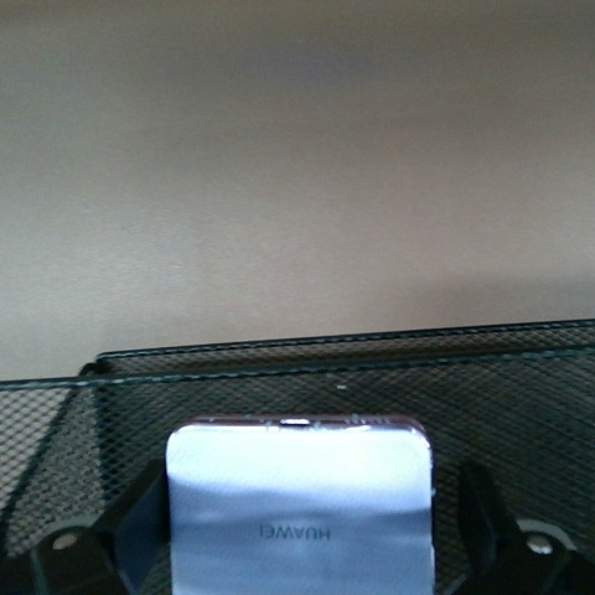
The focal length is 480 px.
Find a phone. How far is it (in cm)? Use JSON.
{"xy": [293, 505], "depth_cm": 13.0}
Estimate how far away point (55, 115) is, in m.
0.220
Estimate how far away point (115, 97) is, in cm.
21.7
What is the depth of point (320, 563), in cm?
13.0
